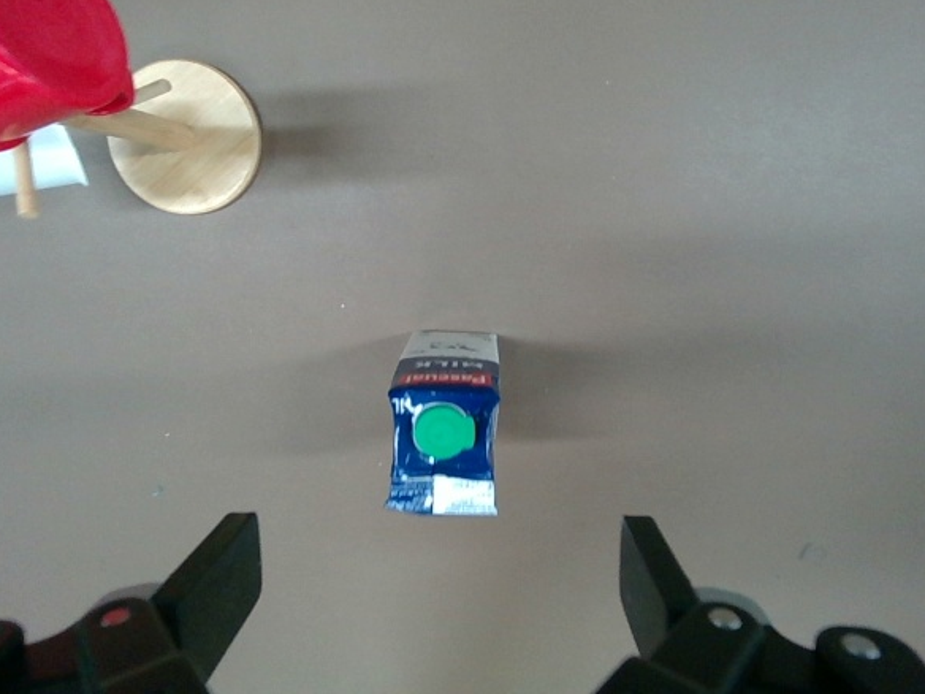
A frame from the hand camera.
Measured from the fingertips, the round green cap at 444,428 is 19.8 cm away.
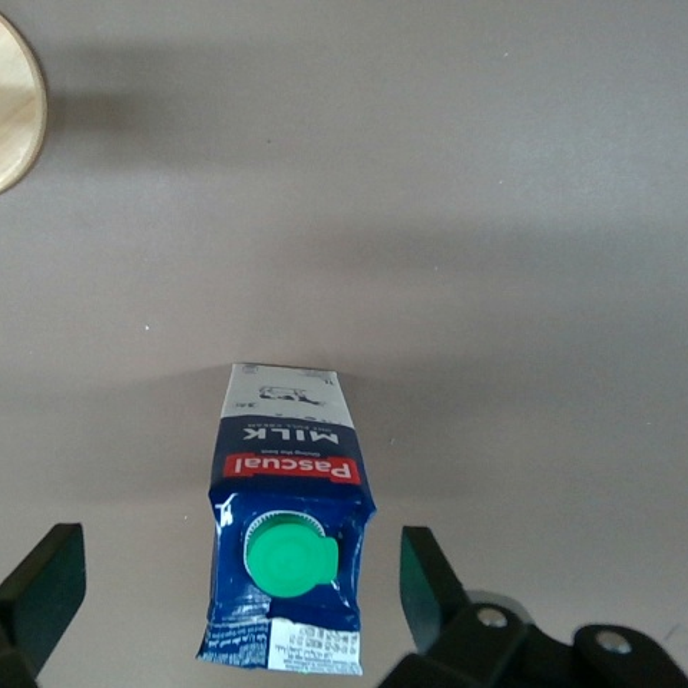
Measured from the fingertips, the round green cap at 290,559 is 5.6 cm away.
